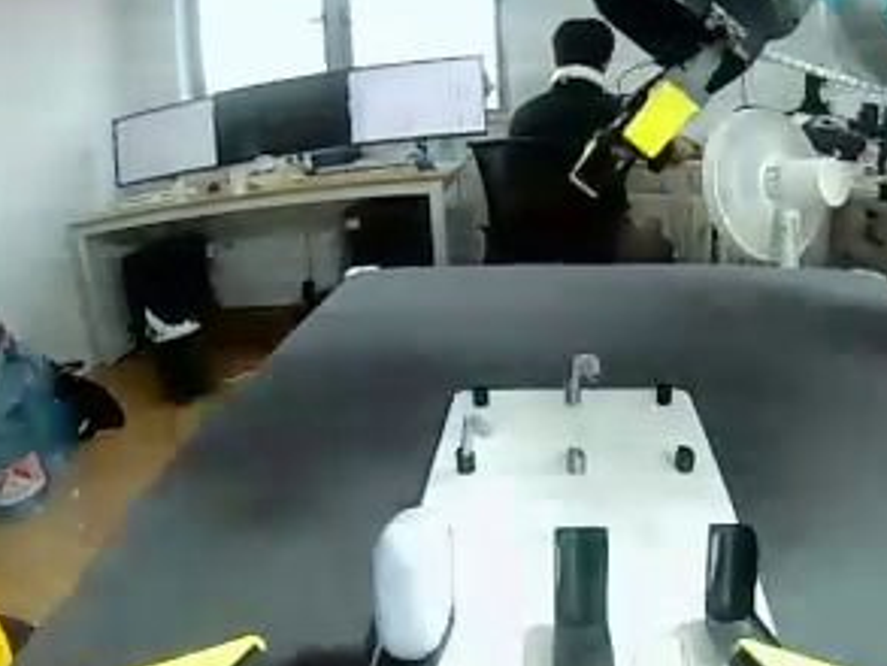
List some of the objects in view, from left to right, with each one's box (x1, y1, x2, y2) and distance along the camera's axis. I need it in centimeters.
1. white desk: [67, 163, 463, 363], 244.1 cm
2. computer monitor: [112, 97, 218, 188], 242.9 cm
3. computer monitor: [215, 73, 351, 163], 238.8 cm
4. computer monitor: [348, 54, 487, 145], 236.0 cm
5. white oval object: [372, 509, 454, 663], 20.2 cm
6. white fan: [702, 109, 854, 266], 113.7 cm

